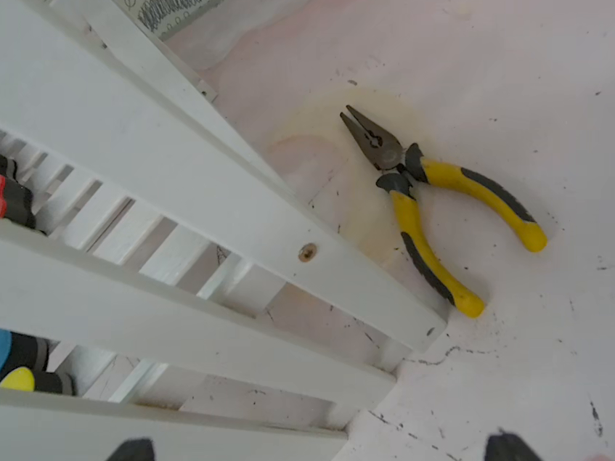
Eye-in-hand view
[request] Is the point at (165,141) farther from the camera than the point at (546,445)?
[reply] No.
[request] From this vantage point, how far off is the point at (251,48) (centimeters)?
[reply] Somewhere near 44.0 centimetres.
[request] What is the distance between the point at (17,316) and the point at (149,417), measured point to point (centimeters)?
[reply] That's roughly 6.1 centimetres.
